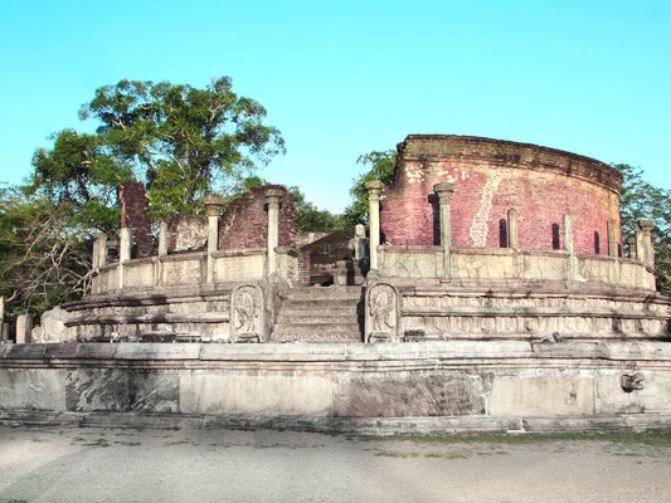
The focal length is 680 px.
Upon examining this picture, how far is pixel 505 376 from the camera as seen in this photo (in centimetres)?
609

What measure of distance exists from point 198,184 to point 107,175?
4.93 metres

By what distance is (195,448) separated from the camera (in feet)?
17.6

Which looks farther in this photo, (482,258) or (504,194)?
(504,194)

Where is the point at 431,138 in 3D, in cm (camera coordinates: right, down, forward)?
(256, -301, 1807)

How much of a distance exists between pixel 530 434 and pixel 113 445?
349 cm

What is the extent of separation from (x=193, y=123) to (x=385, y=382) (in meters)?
31.1

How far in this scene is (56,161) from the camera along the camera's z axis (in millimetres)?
32654

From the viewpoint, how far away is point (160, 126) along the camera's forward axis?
1355 inches

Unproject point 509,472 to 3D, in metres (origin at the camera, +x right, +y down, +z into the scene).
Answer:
(1.20, 1.53, 4.68)

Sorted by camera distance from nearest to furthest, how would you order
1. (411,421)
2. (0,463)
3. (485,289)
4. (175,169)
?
(0,463) → (411,421) → (485,289) → (175,169)

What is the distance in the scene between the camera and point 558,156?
19385mm

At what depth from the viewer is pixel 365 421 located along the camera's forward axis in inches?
232

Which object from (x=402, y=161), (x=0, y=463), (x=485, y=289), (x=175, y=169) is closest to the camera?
(x=0, y=463)

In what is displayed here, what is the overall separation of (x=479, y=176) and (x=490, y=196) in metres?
0.66

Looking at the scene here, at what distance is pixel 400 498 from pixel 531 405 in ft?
8.02

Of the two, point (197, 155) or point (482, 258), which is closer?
point (482, 258)

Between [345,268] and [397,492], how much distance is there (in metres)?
12.2

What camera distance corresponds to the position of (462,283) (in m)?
13.6

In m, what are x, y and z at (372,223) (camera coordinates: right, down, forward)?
(0.75, -0.58, 13.96)

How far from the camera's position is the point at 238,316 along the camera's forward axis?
37.9ft

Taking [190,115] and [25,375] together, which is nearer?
[25,375]

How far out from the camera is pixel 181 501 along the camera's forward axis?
13.2ft
